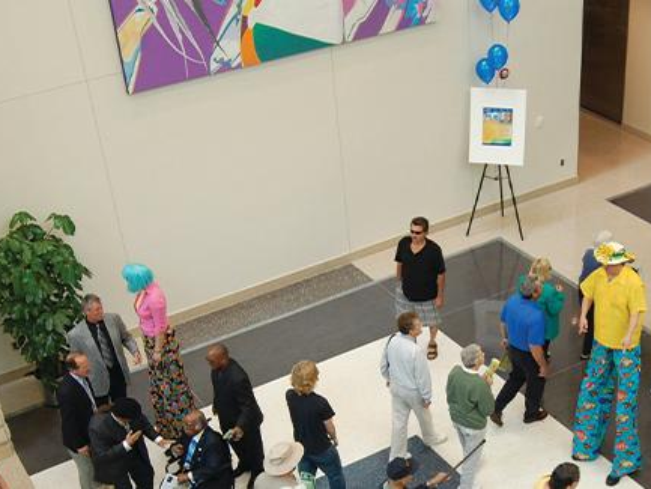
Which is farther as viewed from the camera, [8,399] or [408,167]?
[408,167]

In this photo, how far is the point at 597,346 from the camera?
7.06m

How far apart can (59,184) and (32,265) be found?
2.94ft

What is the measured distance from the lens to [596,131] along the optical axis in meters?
13.5

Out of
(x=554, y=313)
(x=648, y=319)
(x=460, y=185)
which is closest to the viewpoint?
(x=554, y=313)

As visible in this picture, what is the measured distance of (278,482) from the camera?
6.80 m

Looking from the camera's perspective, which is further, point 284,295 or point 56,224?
point 284,295

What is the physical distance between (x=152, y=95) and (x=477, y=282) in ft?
11.7

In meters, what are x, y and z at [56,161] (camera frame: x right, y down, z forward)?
(-2.17, -0.67, 8.72)

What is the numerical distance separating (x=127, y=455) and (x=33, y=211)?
2646 mm

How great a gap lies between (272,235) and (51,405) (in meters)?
2.54

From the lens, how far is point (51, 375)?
855 cm

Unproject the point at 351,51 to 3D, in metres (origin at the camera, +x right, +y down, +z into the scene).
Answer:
(0.24, -1.80, 9.68)

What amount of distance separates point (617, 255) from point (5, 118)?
15.8 feet

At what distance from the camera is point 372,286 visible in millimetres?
10183

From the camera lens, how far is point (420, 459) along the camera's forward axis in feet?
25.2

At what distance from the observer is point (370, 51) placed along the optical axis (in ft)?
32.1

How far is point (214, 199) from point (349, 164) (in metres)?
1.44

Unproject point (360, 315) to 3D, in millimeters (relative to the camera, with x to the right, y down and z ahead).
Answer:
(329, 665, 9743)

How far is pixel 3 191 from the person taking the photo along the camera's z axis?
8583mm

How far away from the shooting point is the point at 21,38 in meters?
8.19

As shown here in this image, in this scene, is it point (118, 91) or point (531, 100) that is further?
point (531, 100)

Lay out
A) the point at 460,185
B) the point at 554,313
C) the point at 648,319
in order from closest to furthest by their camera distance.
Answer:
1. the point at 554,313
2. the point at 648,319
3. the point at 460,185
